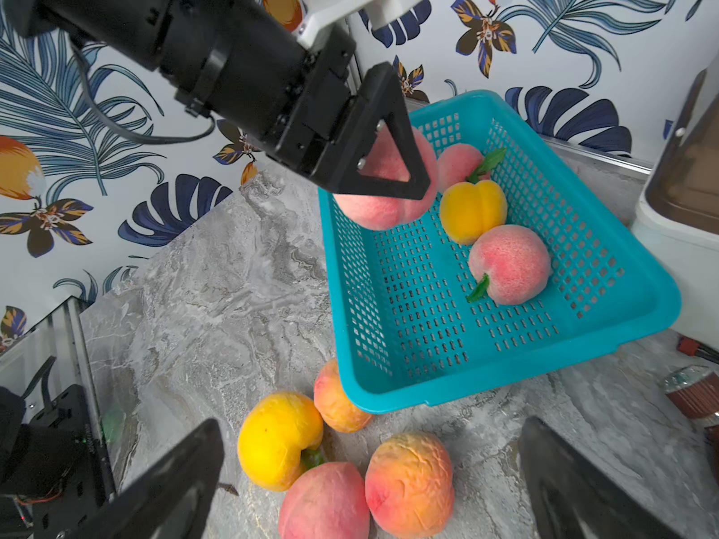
The camera sees pixel 375,46 at a depth of 25.6 inches.
The image puts pixel 457,264 at a depth of 15.3 inches.
Measured from the camera, the farther of pixel 387,208 and pixel 49,297 is pixel 49,297.
Of pixel 588,306 and pixel 167,364, the one farther from the camera is pixel 167,364.
